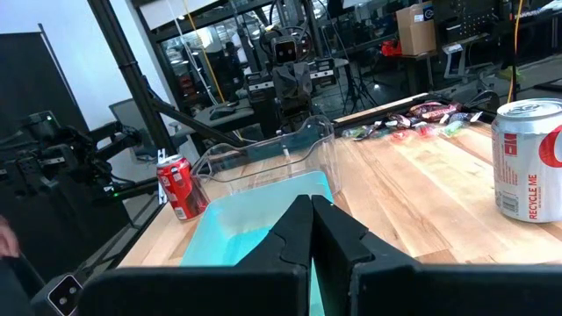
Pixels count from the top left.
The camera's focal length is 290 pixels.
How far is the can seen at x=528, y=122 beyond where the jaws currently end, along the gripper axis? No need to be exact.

7 in.

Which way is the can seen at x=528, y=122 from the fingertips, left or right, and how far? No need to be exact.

Right 9 in.

